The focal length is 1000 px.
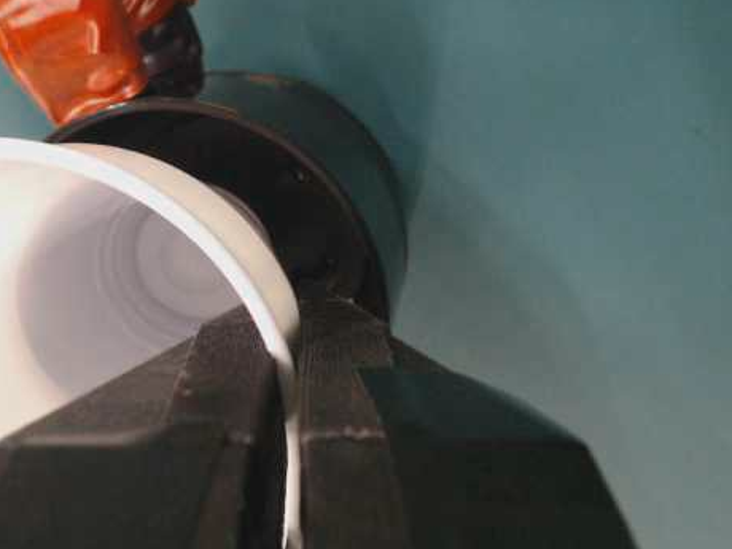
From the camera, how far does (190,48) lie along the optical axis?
0.190 m

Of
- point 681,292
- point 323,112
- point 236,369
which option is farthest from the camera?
point 681,292

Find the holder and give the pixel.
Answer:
(323, 177)

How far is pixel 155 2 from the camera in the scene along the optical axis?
0.579 feet

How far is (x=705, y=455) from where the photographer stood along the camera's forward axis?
234 mm

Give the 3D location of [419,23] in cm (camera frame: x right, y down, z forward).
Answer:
(1.1, -5.3, 21.4)

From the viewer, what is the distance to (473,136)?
0.219 metres

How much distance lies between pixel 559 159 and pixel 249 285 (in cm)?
12.9

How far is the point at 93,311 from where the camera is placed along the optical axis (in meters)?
0.166

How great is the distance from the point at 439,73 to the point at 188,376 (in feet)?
0.472

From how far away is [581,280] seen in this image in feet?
0.739

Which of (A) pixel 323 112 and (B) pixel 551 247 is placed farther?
(B) pixel 551 247

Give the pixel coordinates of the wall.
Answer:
(292,416)

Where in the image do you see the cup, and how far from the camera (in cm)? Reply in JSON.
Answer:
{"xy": [8, 320], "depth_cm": 15.4}

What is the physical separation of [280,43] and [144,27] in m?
0.052

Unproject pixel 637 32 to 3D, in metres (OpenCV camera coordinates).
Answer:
(0.056, -0.050, 0.210)

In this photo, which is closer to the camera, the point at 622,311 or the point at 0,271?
the point at 0,271

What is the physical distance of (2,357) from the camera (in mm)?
153

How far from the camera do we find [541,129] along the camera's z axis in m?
0.217

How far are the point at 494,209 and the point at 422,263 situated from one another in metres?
0.020
